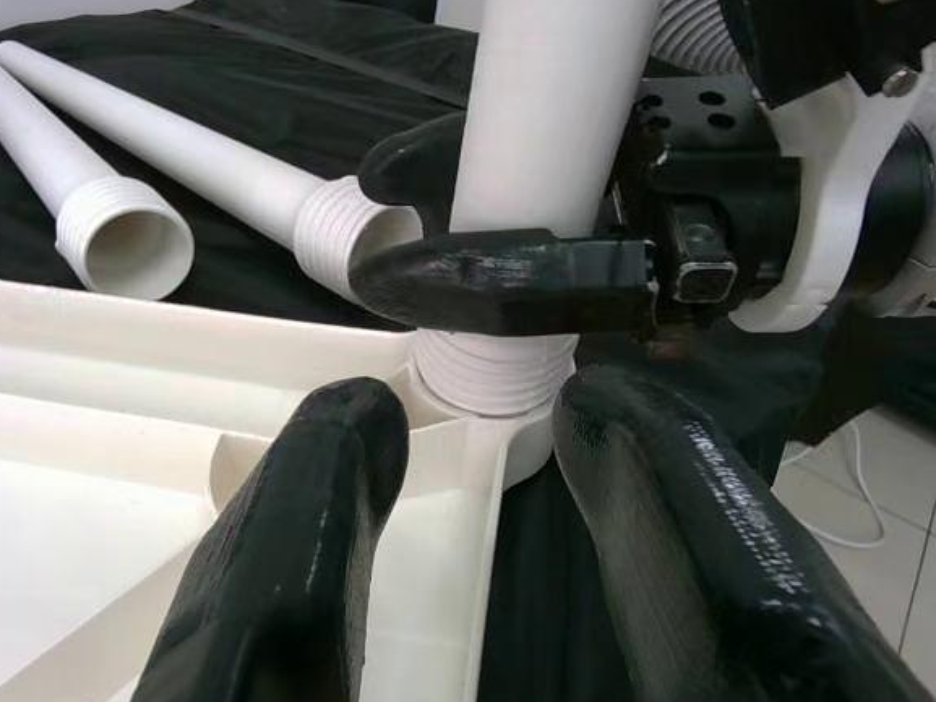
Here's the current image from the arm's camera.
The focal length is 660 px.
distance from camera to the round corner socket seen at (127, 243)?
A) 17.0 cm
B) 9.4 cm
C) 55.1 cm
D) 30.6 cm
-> D) 30.6 cm
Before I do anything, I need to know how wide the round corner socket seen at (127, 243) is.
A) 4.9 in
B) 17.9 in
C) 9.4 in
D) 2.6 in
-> D) 2.6 in
